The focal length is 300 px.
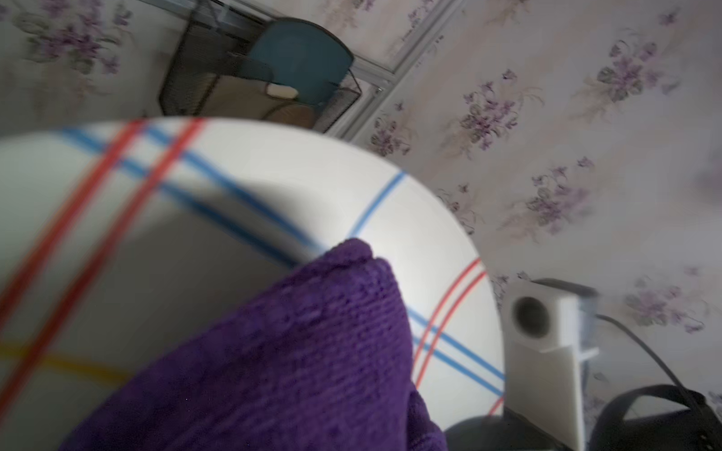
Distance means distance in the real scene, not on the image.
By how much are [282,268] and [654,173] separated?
0.704m

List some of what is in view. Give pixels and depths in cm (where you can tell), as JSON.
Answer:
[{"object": "cloth", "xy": [293, 393]}, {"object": "plate", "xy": [59, 251], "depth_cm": 5.0}]

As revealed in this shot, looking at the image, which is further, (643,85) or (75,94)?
(643,85)

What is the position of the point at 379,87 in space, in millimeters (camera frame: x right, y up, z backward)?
(39, 293, -706)

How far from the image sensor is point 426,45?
26.93 inches

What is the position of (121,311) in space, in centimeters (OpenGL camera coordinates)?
(-5.0, -1.7, -6.0)

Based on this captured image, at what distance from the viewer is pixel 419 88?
0.717 metres

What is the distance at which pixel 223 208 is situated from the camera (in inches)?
2.66

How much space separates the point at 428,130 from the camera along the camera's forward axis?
724mm

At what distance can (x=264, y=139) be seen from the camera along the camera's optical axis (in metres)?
0.070

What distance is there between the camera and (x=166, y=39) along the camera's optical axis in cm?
37.3

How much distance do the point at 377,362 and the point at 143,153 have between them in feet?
0.200

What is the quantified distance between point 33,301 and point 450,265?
11.6 centimetres

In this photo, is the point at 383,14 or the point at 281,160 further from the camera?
the point at 383,14

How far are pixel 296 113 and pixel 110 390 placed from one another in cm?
46.0

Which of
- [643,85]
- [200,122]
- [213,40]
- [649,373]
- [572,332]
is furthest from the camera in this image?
[649,373]

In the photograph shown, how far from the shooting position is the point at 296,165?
0.075 m

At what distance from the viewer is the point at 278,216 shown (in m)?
0.076
